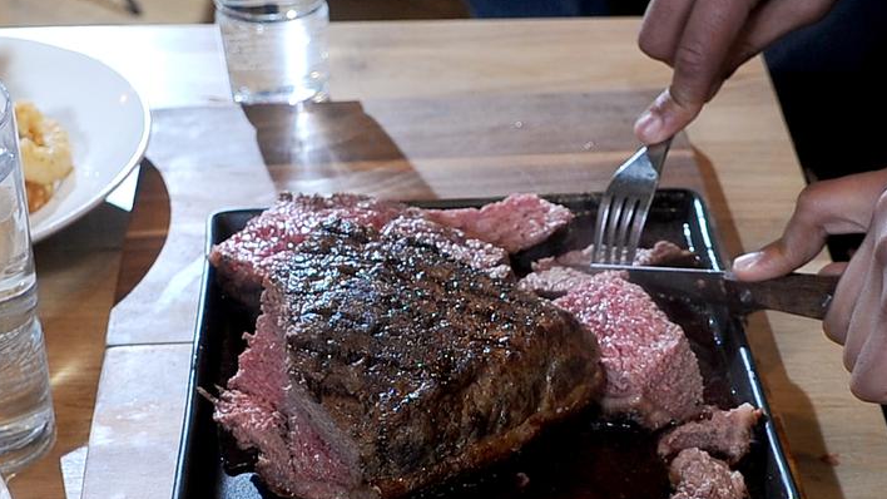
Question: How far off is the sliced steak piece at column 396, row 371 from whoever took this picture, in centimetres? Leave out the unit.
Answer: 70.8

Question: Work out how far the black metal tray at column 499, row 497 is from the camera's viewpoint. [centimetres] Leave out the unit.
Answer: 71.4

